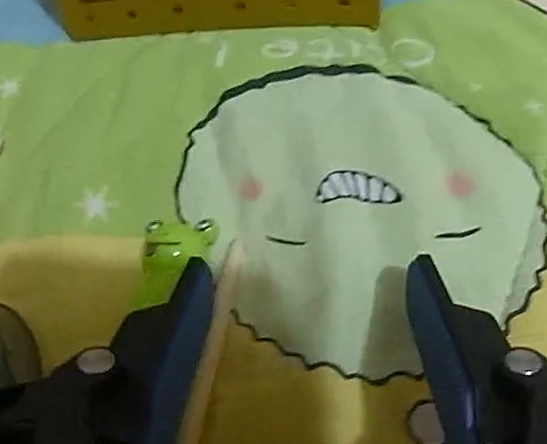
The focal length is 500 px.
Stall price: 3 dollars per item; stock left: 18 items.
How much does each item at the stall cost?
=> Each item costs 3 dollars.
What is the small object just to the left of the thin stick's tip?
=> A green frog figure
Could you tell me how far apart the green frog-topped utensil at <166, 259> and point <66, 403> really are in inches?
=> around 3 inches
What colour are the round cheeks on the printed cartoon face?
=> The cheeks are pink.
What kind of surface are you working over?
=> A cartoon-printed cloth
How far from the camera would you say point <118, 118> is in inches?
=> around 7 inches
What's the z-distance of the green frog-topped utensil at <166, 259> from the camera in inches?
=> around 5 inches
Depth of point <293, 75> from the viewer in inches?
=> around 7 inches
